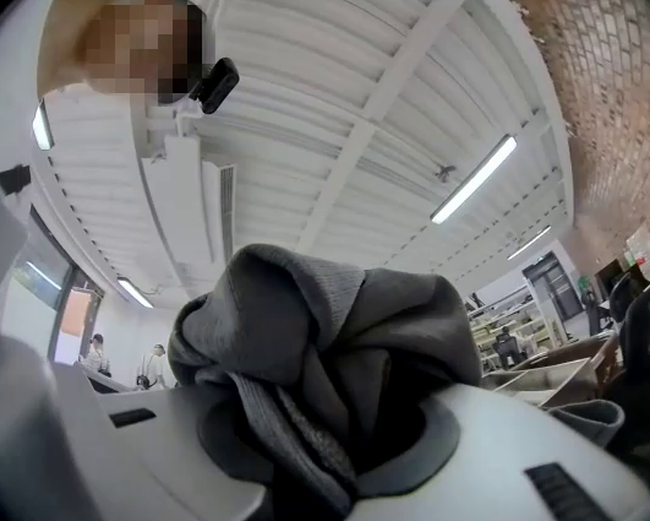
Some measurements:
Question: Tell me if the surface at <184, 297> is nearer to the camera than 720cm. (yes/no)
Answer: yes

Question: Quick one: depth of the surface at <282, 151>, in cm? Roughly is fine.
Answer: ~147cm

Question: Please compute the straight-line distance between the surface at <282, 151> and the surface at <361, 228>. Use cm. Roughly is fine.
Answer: ~142cm

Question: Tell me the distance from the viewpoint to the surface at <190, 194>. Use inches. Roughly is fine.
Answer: ~52in

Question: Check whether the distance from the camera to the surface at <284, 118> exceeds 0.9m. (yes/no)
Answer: yes

